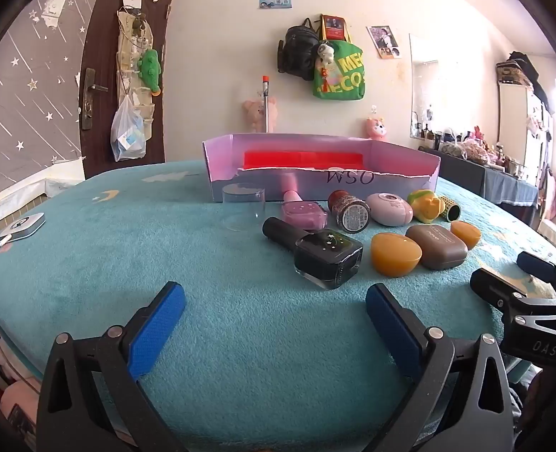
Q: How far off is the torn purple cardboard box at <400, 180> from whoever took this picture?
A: 23.9 centimeters.
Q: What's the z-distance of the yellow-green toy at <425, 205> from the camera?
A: 19.0 centimeters.
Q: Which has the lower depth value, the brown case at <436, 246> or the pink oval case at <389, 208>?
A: The brown case.
